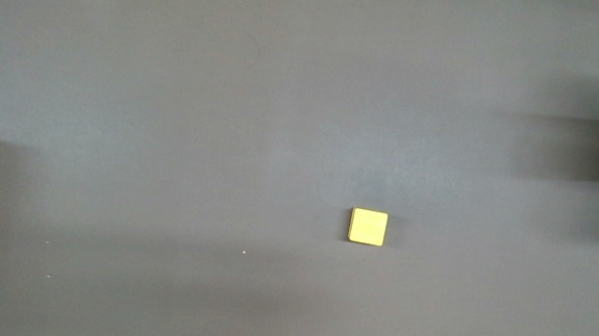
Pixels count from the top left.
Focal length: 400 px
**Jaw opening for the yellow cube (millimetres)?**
53 mm

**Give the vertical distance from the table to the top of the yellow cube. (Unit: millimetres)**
40 mm

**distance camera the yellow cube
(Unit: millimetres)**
607 mm

